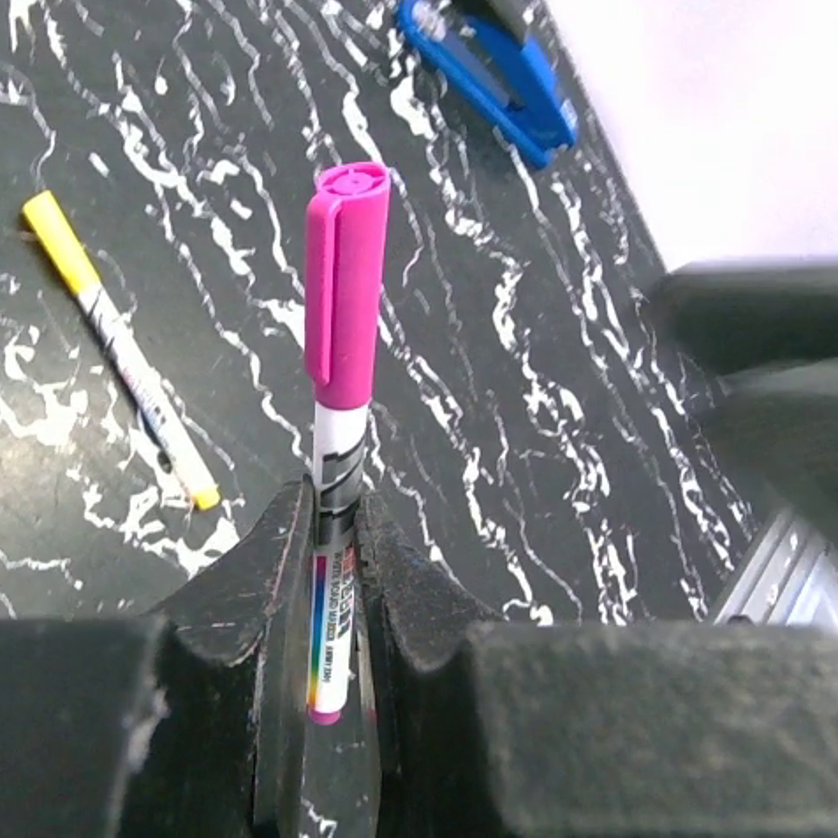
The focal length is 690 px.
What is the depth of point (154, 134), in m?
0.317
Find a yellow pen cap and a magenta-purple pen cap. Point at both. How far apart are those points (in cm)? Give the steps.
Yellow pen cap: pixel (43, 212), depth ≈ 26.5 cm
Magenta-purple pen cap: pixel (347, 212), depth ≈ 10.5 cm
Offset across the image ≈ 12.6 cm
Depth offset = 26.5 - 10.5 = 16.0 cm
Distance = √(offset across the image² + depth offset²) = √(12.6² + 16.0²) = 20.4 cm
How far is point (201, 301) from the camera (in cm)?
31.1
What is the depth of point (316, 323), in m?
0.117
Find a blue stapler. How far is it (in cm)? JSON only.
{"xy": [516, 90], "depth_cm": 46.4}
